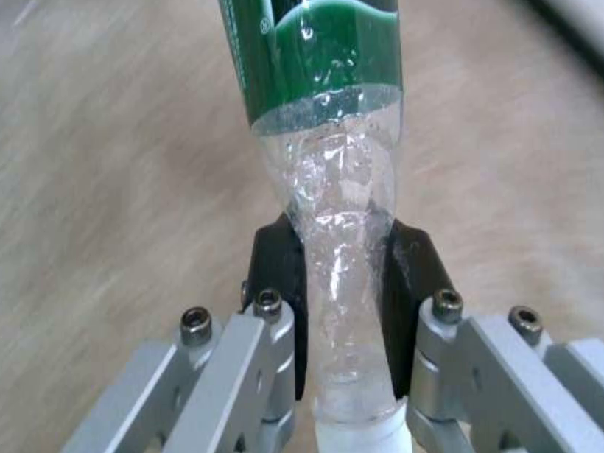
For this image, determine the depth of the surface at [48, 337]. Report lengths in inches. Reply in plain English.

From the lens, the surface at [48, 337] is about 8 inches away.

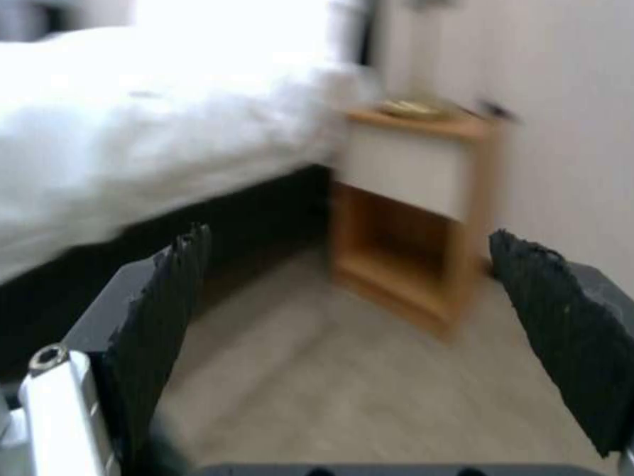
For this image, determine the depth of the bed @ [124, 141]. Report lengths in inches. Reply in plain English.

From the lens, the bed @ [124, 141] is about 24 inches away.

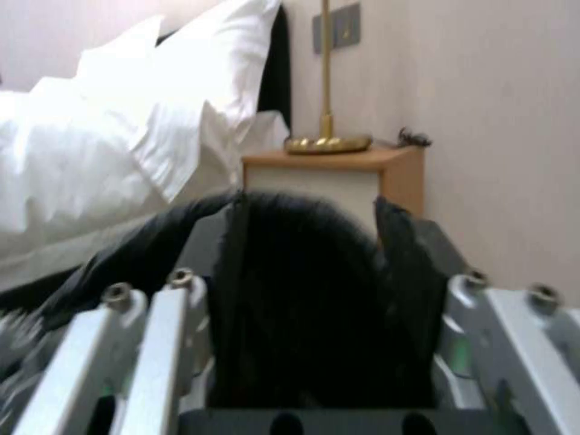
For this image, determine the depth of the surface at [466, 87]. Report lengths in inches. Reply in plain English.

From the lens, the surface at [466, 87] is about 32 inches away.

